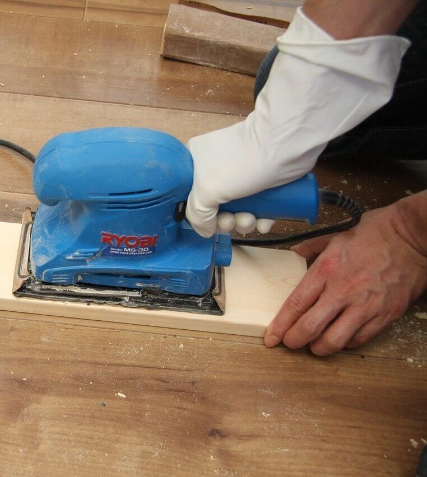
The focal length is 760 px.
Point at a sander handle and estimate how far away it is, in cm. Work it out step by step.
Location: (282, 201)
Edge pixels: (219, 209), (319, 197)
Size in pixels = sqrt((319 - 219)**2 + (209 - 197)**2) = 101 px
Physical size ~ 8.7 cm
Distance from the camera = focal length * physical size / size in pixels = 760 * 8.7 / 101 = 65.5 cm
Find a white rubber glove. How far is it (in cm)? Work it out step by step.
Location: (292, 115)
Edge pixels: (186, 211), (397, 36)
Size in pixels = sqrt((397 - 186)**2 + (211 - 36)**2) = 274 px
Physical size ~ 22.2 cm
Distance from the camera = focal length * physical size / size in pixels = 760 * 22.2 / 274 = 61.6 cm
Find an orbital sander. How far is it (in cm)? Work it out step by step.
Location: (140, 222)
Edge pixels: (22, 222), (356, 222)
Size in pixels = 356 - 22 = 334 px
Physical size ~ 29.8 cm
Distance from the camera = focal length * physical size / size in pixels = 760 * 29.8 / 334 = 67.8 cm
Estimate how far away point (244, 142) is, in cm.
64.1
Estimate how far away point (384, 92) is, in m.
0.61
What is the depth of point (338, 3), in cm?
59.5
